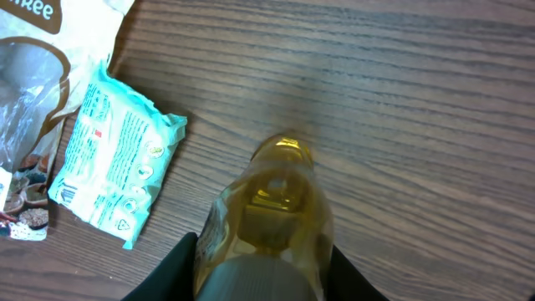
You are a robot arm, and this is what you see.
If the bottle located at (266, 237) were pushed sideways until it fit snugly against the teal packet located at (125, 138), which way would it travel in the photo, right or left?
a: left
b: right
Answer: a: left
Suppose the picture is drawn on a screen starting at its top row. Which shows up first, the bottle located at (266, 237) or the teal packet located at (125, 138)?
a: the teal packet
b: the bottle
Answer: a: the teal packet
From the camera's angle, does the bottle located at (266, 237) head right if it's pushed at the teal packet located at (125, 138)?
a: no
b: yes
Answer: a: no
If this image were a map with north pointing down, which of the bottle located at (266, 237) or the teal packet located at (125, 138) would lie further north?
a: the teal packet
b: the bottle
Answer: b: the bottle
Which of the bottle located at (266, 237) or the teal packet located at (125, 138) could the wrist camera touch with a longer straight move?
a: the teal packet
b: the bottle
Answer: a: the teal packet
